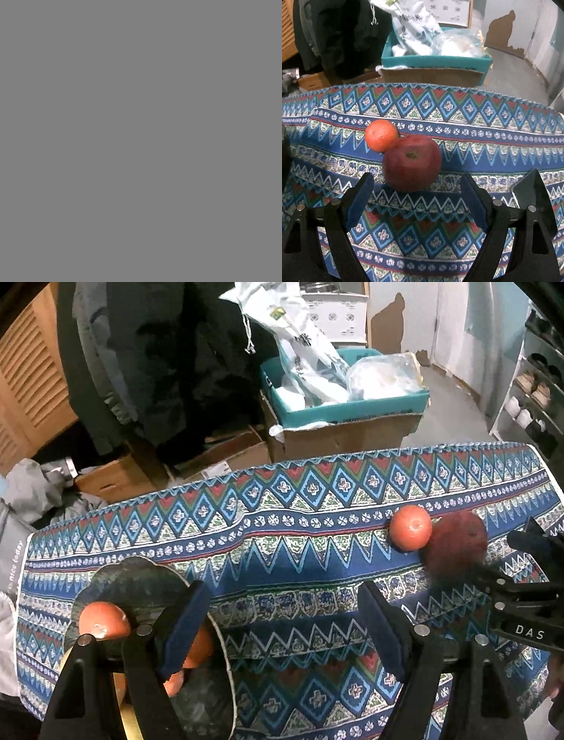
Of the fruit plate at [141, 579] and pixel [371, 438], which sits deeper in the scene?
Pixel [371, 438]
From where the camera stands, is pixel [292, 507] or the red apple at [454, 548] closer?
The red apple at [454, 548]
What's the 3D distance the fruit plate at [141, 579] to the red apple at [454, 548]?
Approximately 309 mm
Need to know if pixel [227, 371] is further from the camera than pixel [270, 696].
Yep
